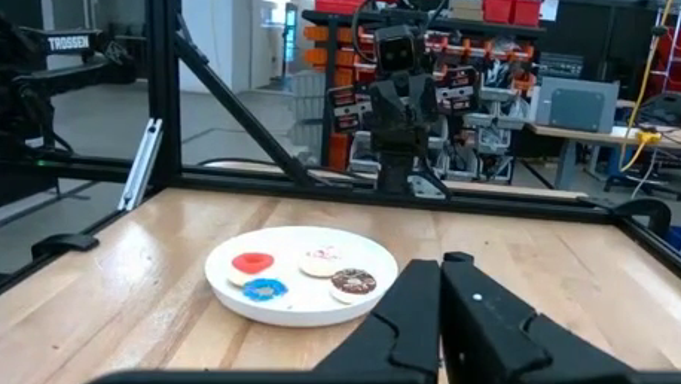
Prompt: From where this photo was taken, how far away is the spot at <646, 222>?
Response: Around 722 millimeters.

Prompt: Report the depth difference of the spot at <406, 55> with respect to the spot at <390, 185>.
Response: -186 millimeters.

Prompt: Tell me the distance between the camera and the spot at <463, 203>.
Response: I'd say 756 millimeters.

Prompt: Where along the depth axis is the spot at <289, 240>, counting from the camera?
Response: About 562 millimeters.

